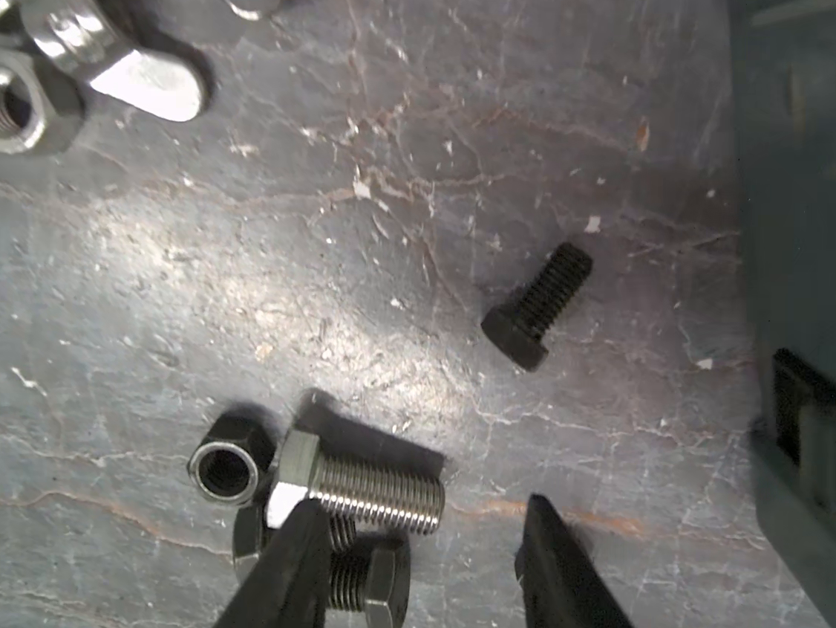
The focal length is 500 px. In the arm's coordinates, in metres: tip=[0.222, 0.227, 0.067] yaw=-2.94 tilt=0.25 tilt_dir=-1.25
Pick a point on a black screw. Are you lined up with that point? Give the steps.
Black screw: at (538, 310)
Spot straight below the gripper: (426, 386)
Gap right in the image ≈ 0.030 m
Gap up in the image ≈ 0.027 m
Image right, in the arm's axes = (cos(yaw), sin(yaw)) = (cos(-2.94), sin(-2.94)) = (-0.980, -0.200)
Image up, in the arm's axes = (-sin(yaw), cos(yaw)) = (0.200, -0.980)
Move = gap right × image right + gap up × image up = 0.030 × (-0.980, -0.200) + 0.027 × (0.200, -0.980) = (-0.024, -0.032) m
Goal = tip + move = (0.222, 0.227) + (-0.024, -0.032) = (0.198, 0.195) m
Length of the move = √((-0.024)² + (-0.032)²) = 0.040 m
Lined up (within 0.02 m)? 0.040 ≥ 0.02, so no
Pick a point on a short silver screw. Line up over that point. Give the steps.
Short silver screw: at (373, 486)
Spot straight below the gripper: (426, 386)
Gap right in the image ≈ -0.015 m
Gap up in the image ≈ -0.023 m
Image right, in the arm's axes = (cos(yaw), sin(yaw)) = (cos(-2.94), sin(-2.94)) = (-0.980, -0.200)
Image up, in the arm's axes = (-sin(yaw), cos(yaw)) = (0.200, -0.980)
Move = gap right × image right + gap up × image up = -0.015 × (-0.980, -0.200) + (-0.023) × (0.200, -0.980) = (0.010, 0.026) m
Goal = tip + move = (0.222, 0.227) + (0.010, 0.026) = (0.232, 0.253) m
Length of the move = √(0.010² + 0.026²) = 0.028 m
Already lined up (within 0.02 m)? 0.028 ≥ 0.02, so no
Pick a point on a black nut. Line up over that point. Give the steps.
Black nut: at (226, 464)
Spot straight below the gripper: (426, 386)
Gap right in the image ≈ -0.059 m
Gap up in the image ≈ -0.021 m
Image right, in the arm's axes = (cos(yaw), sin(yaw)) = (cos(-2.94), sin(-2.94)) = (-0.980, -0.200)
Image up, in the arm's axes = (-sin(yaw), cos(yaw)) = (0.200, -0.980)
Move = gap right × image right + gap up × image up = -0.059 × (-0.980, -0.200) + (-0.021) × (0.200, -0.980) = (0.054, 0.032) m
Goal = tip + move = (0.222, 0.227) + (0.054, 0.032) = (0.276, 0.259) m
Length of the move = √(0.054² + 0.032²) = 0.063 m
Already lined up (within 0.02 m)? 0.063 ≥ 0.02, so no
